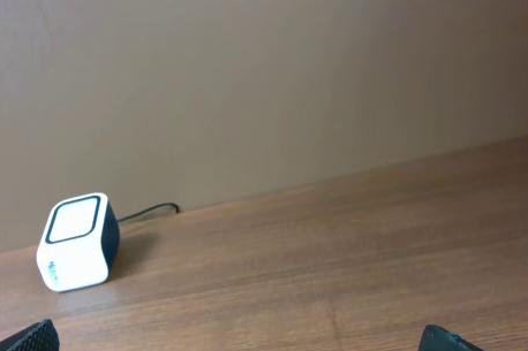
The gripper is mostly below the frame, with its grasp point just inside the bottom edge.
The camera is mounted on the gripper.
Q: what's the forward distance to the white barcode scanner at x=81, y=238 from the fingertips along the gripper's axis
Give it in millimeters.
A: 350 millimeters
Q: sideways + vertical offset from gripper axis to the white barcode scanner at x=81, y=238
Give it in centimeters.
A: 20.6 centimeters left; 17.1 centimeters down
